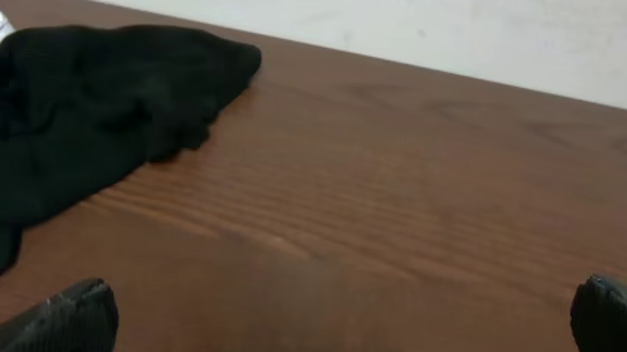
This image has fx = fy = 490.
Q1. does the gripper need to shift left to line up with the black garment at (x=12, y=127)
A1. Yes.

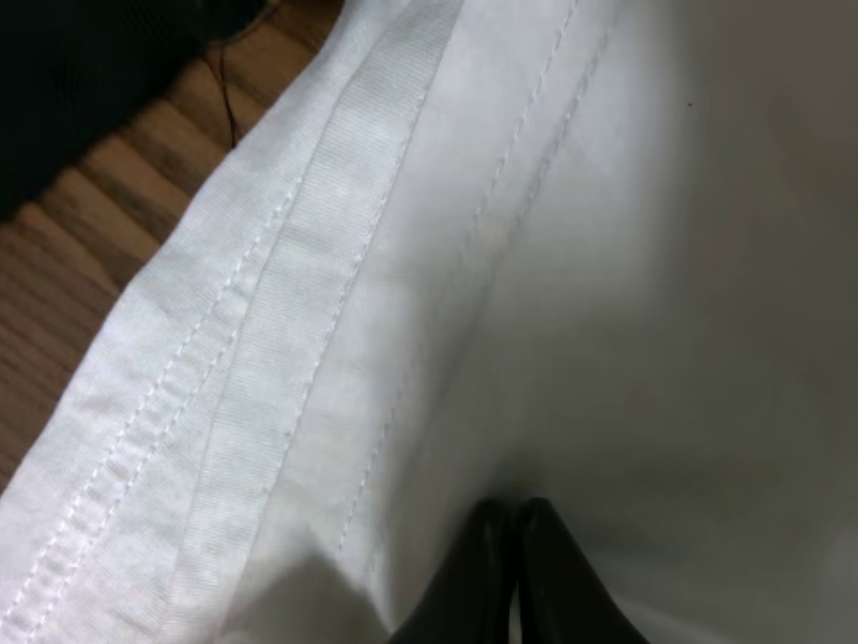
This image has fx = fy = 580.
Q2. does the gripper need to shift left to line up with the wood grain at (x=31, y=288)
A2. Yes.

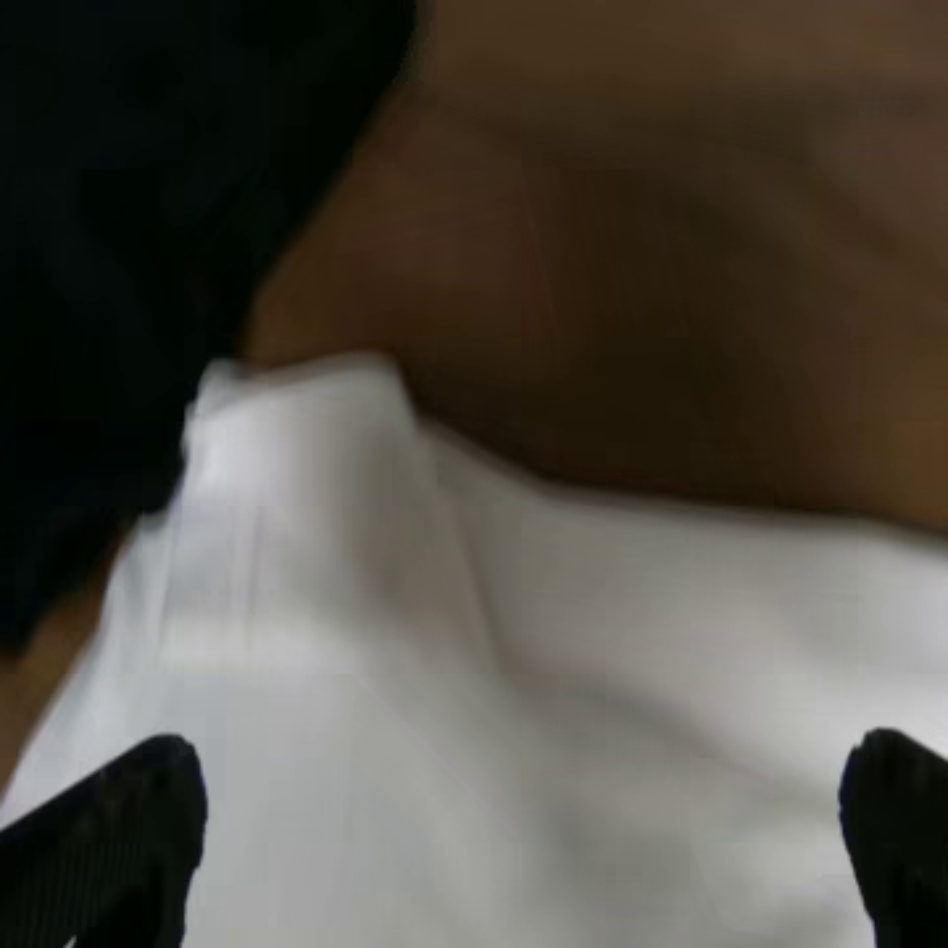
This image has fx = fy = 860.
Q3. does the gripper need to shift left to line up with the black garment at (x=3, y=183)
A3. Yes.

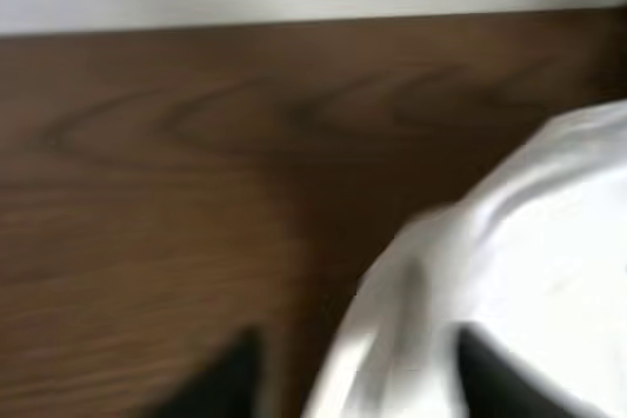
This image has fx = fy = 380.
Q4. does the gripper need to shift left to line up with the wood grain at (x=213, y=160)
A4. Yes.

